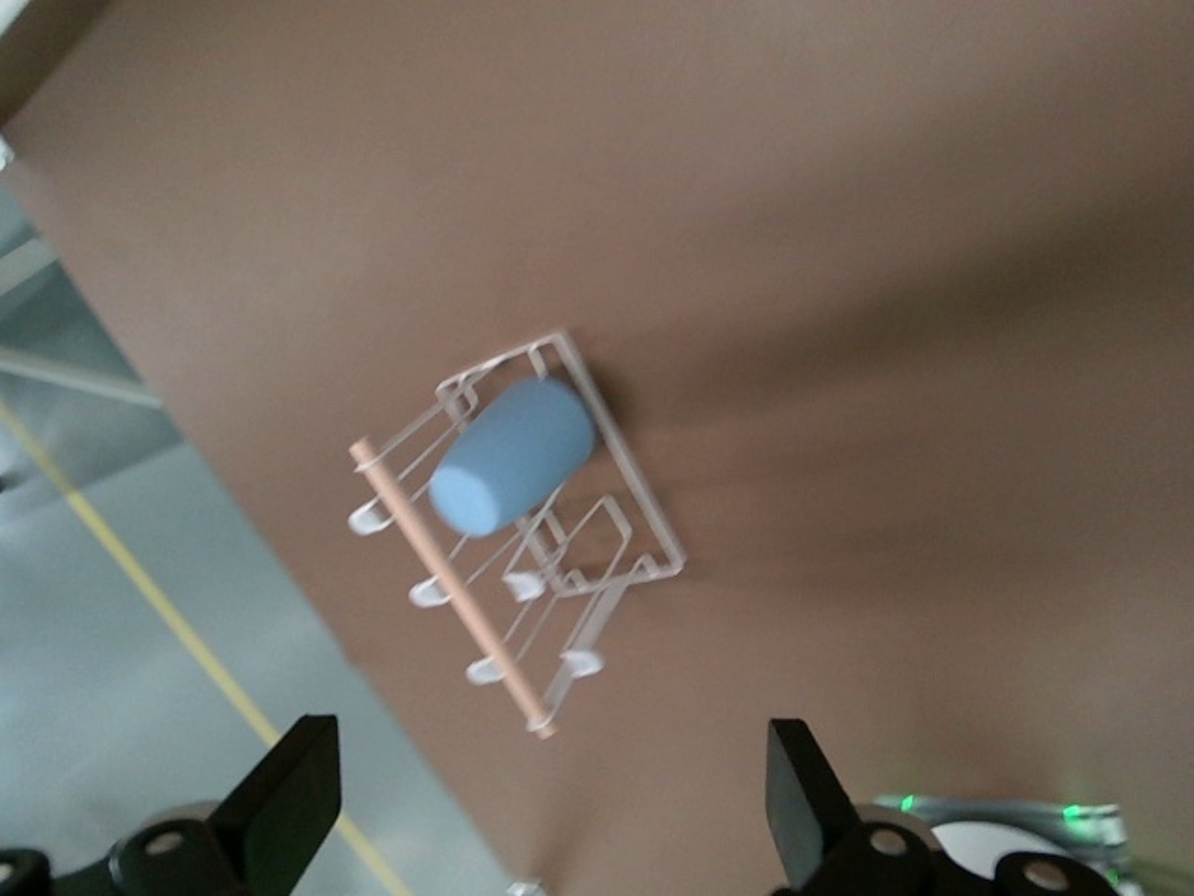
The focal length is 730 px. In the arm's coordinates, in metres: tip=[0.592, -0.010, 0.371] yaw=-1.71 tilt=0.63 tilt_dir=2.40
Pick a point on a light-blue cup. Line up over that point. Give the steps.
Light-blue cup: pixel (532, 437)
Where the gripper would land: (808, 243)
Error right in the picture ≈ -0.157 m
Error up in the picture ≈ -0.124 m
Picture right, in the arm's axes = (cos(yaw), sin(yaw)) = (cos(-1.71), sin(-1.71)) = (-0.139, -0.990)
Picture up, in the arm's axes = (-sin(yaw), cos(yaw)) = (0.990, -0.139)
Move = error right × picture right + error up × picture up = -0.157 × (-0.139, -0.990) + (-0.124) × (0.990, -0.139) = (-0.101, 0.173) m
Target = tip + move = (0.592, -0.010) + (-0.101, 0.173) = (0.491, 0.163) m
Distance to move = √((-0.101)² + 0.173²) = 0.200 m
Lined up before the move (within 0.02 m)? 0.200 ≥ 0.02, so no
